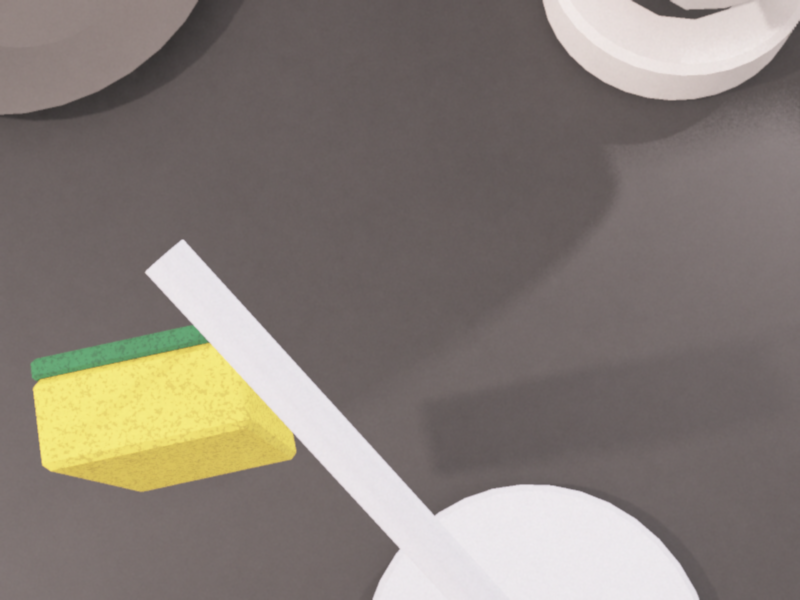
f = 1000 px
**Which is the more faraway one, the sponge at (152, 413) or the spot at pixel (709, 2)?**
I think the spot at pixel (709, 2).

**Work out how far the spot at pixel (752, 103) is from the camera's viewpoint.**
20.4 inches, roughly.

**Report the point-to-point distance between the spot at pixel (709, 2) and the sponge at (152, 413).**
approx 12.2 inches

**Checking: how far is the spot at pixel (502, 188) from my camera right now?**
It's about 20.1 inches away.

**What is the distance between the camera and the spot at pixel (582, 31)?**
The camera is 19.6 inches from the spot at pixel (582, 31).

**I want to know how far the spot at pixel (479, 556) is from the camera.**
The depth is 17.8 inches.

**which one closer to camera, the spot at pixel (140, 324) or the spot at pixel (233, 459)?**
The spot at pixel (233, 459) is nearer the lens.

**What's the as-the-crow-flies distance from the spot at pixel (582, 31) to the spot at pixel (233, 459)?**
Straight line: 11.4 inches.

